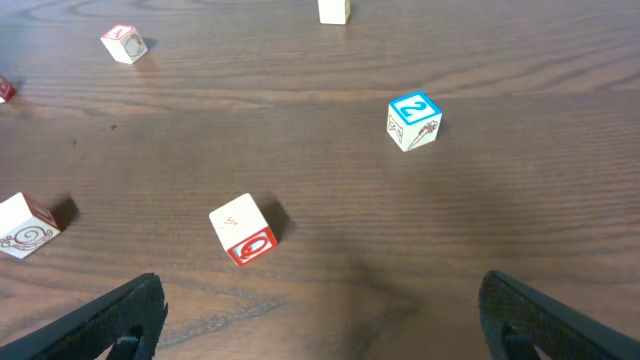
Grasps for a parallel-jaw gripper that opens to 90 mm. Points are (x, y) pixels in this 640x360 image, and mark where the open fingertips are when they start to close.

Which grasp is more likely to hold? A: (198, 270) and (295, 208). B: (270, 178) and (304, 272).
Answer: A

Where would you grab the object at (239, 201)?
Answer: [[212, 255], [279, 215]]

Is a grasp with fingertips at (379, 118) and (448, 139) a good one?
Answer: Yes

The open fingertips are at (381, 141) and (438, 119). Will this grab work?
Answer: Yes

